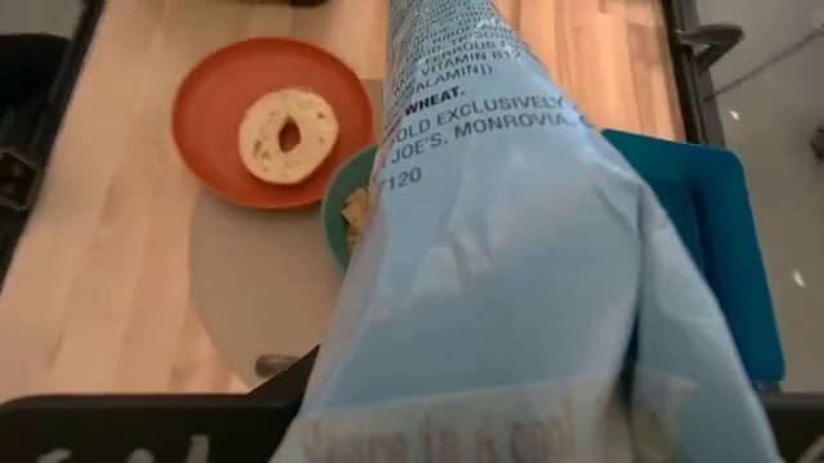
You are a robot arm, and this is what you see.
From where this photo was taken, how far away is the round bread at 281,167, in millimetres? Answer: 417
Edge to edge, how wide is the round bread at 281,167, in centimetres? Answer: 11
